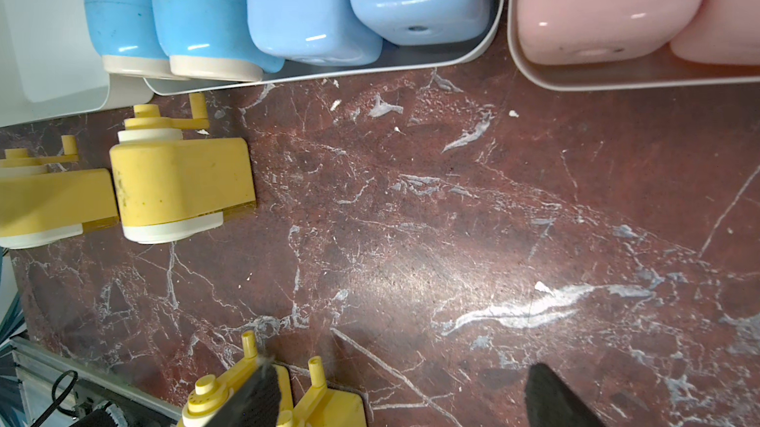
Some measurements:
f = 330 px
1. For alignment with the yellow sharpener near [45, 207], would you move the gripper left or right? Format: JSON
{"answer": "left"}
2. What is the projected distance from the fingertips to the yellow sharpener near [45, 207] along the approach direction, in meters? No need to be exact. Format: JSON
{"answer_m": 0.21}
